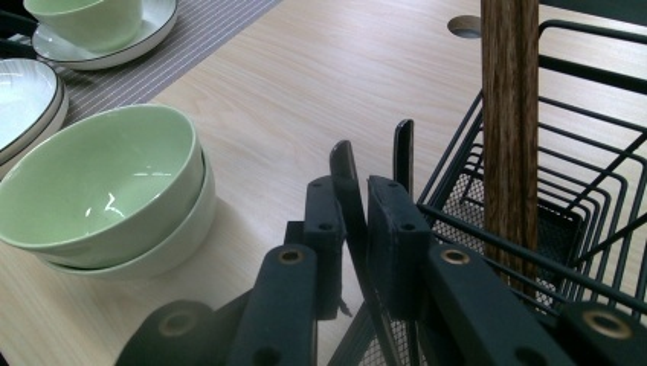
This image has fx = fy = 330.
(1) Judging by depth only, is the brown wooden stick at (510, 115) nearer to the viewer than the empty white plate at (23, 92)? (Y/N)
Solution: Y
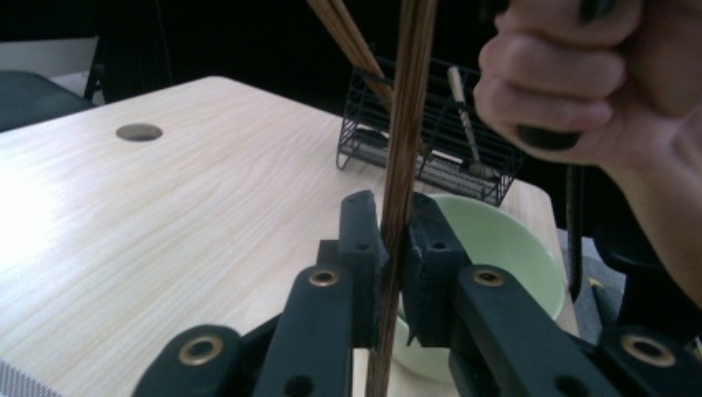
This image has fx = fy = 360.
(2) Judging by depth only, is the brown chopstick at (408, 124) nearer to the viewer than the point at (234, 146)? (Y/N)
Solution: Y
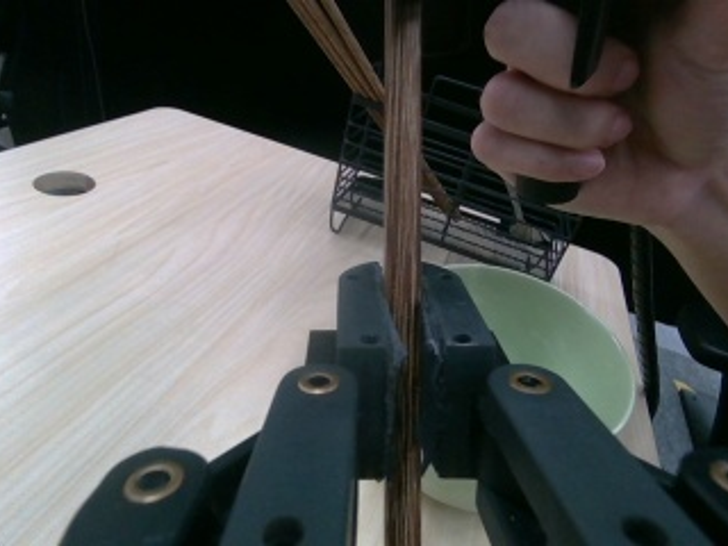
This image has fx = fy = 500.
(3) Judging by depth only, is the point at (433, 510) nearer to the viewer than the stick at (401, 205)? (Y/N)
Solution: N
